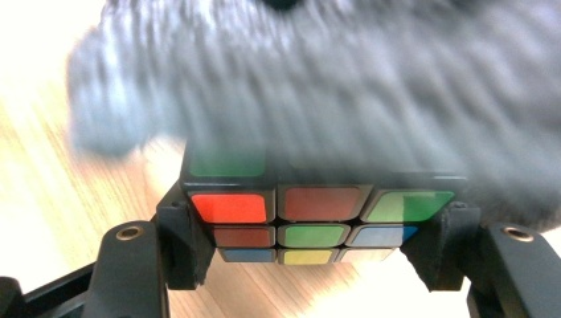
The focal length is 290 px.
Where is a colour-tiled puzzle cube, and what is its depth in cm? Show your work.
Location: (318, 219)
Edge pixels: (185, 193), (417, 229)
Size in the image = sqrt((417 - 185)^2 + (229 - 193)^2) = 235 px
Real size: about 6.6 cm
Distance from the camera = focal length * real size / size in the image = 290 * 6.6 / 235 = 8.1 cm
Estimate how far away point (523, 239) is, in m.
0.062
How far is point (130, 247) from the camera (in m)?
0.061
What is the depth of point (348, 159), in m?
0.067
